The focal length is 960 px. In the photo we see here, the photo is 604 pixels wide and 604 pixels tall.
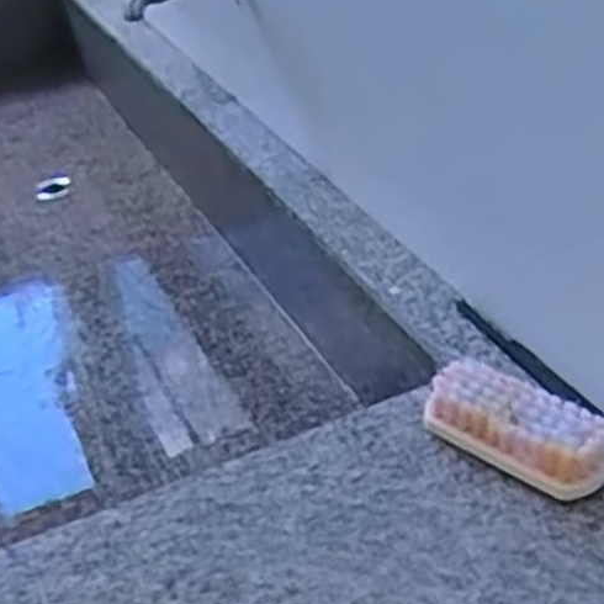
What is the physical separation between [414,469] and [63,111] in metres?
1.131

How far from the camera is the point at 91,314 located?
1116mm

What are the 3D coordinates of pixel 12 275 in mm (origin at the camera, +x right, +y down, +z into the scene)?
(-367, -34, 1205)

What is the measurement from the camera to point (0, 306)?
1144mm

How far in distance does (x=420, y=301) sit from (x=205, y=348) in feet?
1.221

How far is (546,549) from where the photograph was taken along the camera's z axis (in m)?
0.533

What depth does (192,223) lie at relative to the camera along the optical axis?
4.120 feet

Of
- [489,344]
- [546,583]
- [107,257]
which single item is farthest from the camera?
[107,257]

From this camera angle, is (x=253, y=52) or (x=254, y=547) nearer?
(x=254, y=547)

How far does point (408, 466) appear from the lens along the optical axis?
590mm

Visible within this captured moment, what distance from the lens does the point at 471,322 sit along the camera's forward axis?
0.699 metres

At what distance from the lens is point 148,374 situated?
1031 mm

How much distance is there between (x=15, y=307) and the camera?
1.141 meters

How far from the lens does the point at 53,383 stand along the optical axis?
3.275 feet

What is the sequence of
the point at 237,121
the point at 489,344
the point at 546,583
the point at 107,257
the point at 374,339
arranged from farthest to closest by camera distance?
1. the point at 107,257
2. the point at 237,121
3. the point at 374,339
4. the point at 489,344
5. the point at 546,583

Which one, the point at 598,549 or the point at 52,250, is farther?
the point at 52,250

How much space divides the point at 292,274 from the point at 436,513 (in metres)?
0.516

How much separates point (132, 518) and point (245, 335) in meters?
0.498

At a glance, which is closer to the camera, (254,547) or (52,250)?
(254,547)

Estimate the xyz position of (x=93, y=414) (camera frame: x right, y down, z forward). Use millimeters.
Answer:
(-214, 115, 974)

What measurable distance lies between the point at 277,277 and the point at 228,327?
0.081m

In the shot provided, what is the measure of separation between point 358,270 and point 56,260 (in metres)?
0.585

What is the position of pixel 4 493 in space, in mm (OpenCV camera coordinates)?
(-286, 184, 912)
